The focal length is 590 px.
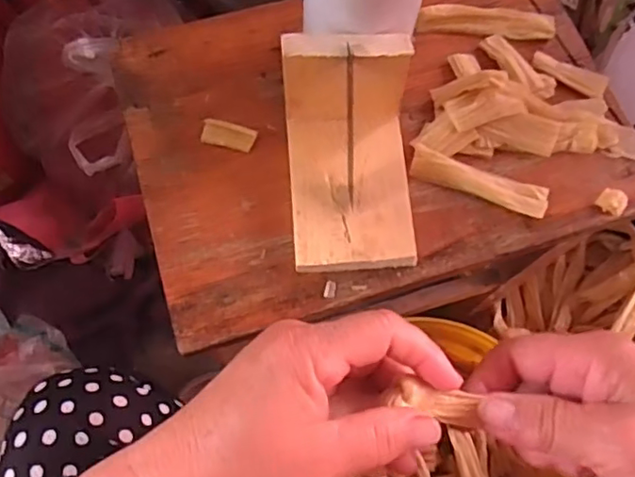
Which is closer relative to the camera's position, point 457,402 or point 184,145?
point 457,402

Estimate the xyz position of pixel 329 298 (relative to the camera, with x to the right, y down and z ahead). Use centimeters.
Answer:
(0.7, 3.8, 36.9)

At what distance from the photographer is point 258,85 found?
42.3 centimetres

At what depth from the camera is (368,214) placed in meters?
0.372

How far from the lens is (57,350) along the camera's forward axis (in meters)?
0.614

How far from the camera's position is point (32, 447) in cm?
31.3

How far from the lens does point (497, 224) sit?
0.390 metres

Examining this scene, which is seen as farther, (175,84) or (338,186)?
(175,84)

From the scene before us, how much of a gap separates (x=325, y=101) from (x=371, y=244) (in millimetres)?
97

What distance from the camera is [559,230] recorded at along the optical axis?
38.7 centimetres

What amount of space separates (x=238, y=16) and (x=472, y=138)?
0.637 feet

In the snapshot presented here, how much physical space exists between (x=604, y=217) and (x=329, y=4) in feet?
0.743

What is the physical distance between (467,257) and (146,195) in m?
0.216

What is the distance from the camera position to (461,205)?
0.394m

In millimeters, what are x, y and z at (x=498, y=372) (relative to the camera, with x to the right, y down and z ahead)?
(83, 61, 267)

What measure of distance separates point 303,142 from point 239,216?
6.5 cm

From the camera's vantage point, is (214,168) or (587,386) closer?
(587,386)

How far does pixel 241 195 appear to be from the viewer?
1.292ft

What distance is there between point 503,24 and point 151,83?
262 mm

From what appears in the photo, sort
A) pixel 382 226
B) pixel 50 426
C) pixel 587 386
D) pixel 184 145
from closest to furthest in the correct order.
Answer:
pixel 587 386, pixel 50 426, pixel 382 226, pixel 184 145

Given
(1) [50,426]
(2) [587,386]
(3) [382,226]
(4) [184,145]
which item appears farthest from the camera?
(4) [184,145]

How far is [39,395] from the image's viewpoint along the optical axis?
0.336m

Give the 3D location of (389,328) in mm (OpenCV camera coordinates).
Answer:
(30, 37, 241)
